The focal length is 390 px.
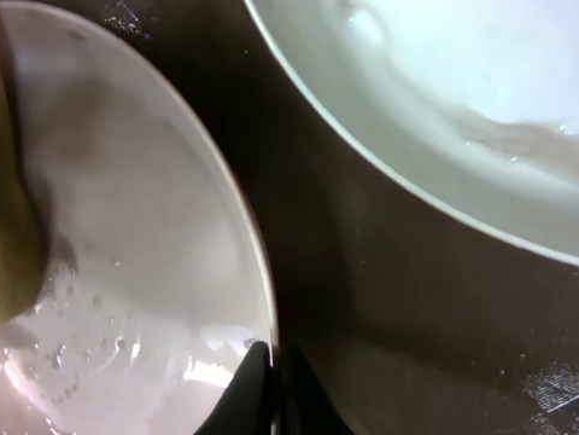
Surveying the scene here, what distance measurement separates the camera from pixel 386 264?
102 mm

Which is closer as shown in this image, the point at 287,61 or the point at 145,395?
the point at 287,61

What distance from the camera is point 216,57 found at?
0.11 m

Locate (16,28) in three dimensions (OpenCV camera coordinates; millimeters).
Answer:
(-83, -57, 114)

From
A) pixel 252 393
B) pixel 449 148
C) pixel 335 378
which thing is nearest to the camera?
pixel 252 393

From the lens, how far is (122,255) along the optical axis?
0.12 metres

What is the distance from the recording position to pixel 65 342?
0.438 ft

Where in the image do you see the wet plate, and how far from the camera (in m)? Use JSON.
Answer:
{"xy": [134, 242], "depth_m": 0.118}

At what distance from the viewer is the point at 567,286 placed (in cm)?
9.0

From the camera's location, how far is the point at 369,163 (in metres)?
0.10

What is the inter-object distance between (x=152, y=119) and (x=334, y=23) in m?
0.06

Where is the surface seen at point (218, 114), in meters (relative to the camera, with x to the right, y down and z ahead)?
(-0.020, -0.030, 0.112)

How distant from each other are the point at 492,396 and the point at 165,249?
3.74 inches

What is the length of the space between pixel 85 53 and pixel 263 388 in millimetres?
104

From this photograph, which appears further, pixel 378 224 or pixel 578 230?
pixel 378 224

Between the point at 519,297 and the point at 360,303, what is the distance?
3.7 cm

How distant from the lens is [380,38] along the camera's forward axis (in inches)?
3.53

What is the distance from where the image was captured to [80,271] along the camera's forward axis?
0.13 m
